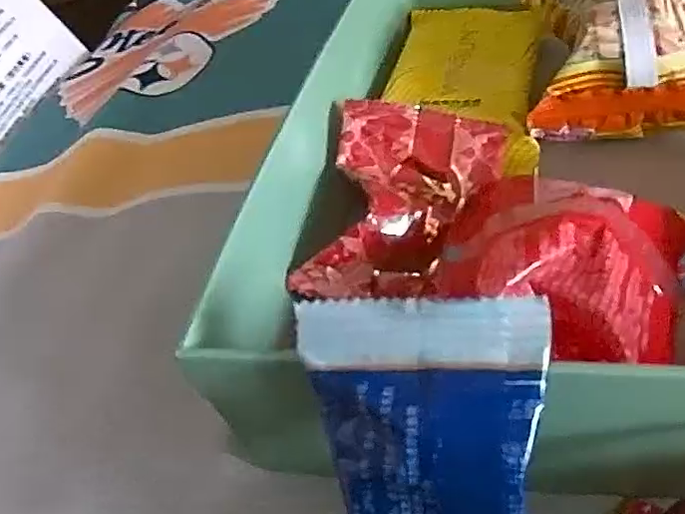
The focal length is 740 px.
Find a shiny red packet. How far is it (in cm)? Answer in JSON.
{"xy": [602, 253], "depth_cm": 19.1}
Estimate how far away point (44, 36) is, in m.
0.441
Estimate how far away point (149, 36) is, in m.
0.436
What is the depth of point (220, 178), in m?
0.305
